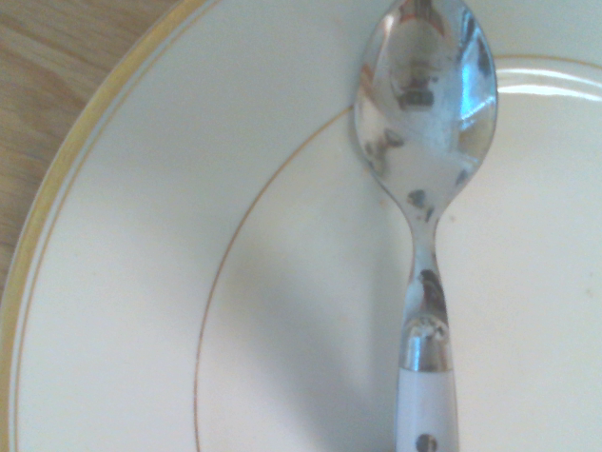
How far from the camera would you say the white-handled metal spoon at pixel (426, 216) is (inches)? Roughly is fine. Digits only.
5
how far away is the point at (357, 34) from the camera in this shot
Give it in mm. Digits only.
122
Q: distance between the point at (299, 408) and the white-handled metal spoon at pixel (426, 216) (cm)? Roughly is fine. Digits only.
5
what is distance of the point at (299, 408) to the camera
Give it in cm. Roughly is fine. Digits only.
13
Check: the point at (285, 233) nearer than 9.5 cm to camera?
No.
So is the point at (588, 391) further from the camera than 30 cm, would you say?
No.
